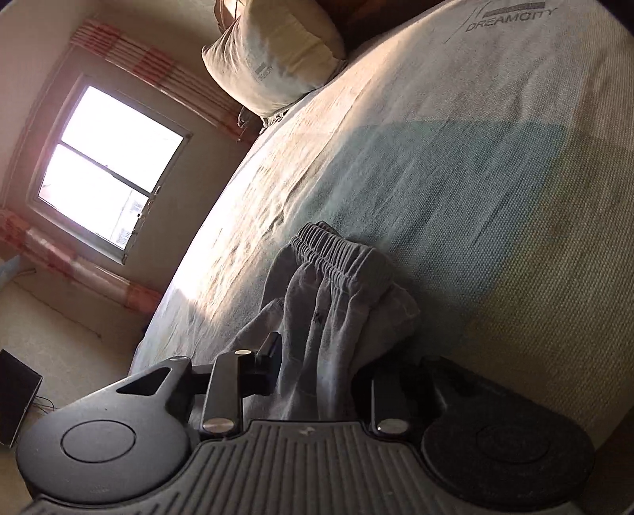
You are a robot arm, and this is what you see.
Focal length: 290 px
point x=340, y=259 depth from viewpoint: 0.119m
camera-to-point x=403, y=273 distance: 0.135m
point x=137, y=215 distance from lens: 2.439m
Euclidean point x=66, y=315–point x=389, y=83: 3.175m
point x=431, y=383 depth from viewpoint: 0.072m
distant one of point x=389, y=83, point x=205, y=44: point x=205, y=44
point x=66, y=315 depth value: 2.164m
